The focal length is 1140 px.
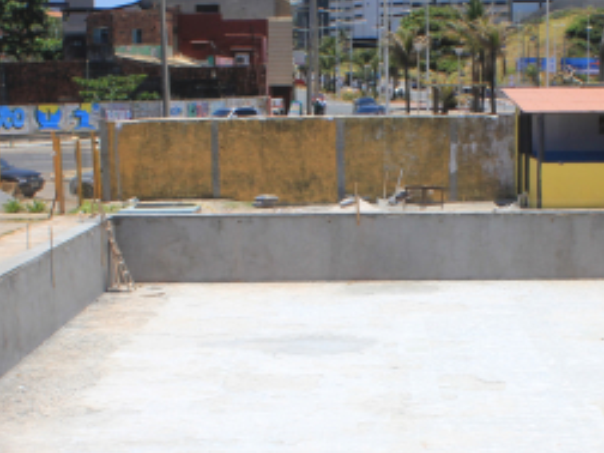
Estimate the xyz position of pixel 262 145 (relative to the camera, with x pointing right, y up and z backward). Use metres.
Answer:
(-1.06, 2.25, -32.05)

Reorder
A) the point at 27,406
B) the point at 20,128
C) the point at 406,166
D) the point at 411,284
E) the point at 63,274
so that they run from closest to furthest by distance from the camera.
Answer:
the point at 27,406 → the point at 63,274 → the point at 411,284 → the point at 406,166 → the point at 20,128

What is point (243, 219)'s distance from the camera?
86.1 feet

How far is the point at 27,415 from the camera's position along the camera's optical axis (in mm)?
15815

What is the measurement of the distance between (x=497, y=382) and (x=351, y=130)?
16001mm

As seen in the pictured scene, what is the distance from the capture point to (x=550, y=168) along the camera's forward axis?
27.8m

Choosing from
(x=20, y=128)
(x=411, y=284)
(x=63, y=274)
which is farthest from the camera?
(x=20, y=128)

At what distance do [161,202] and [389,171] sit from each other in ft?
21.2

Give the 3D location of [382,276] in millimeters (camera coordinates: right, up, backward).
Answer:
(1875, -1170, -26559)

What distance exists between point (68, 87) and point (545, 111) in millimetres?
51823

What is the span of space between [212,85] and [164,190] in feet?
158

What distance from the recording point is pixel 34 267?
19686 mm

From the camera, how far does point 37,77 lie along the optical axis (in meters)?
75.1

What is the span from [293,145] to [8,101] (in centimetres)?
4604

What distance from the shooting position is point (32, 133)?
227 feet

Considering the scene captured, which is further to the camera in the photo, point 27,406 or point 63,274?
point 63,274

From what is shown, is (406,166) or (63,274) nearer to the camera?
(63,274)

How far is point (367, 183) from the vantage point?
107ft

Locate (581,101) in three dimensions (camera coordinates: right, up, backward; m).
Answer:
(7.38, 3.31, -29.68)

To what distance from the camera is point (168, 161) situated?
105 ft

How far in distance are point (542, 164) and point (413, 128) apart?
212 inches

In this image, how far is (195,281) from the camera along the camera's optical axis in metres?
26.6

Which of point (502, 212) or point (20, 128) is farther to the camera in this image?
point (20, 128)
